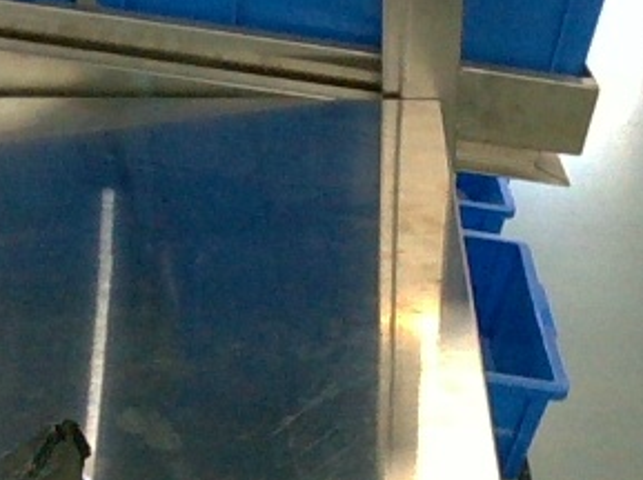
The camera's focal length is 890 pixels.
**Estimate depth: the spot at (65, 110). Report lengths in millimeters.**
around 747 millimeters

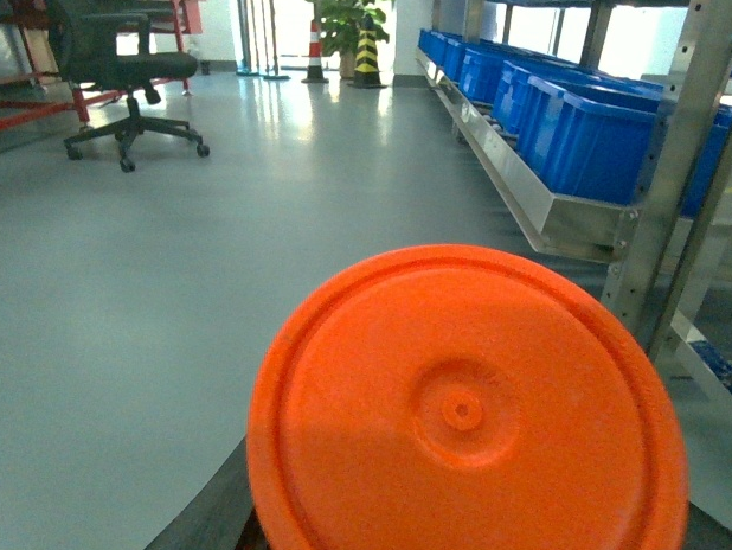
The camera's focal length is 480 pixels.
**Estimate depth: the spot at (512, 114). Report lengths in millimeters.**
around 1274 millimeters

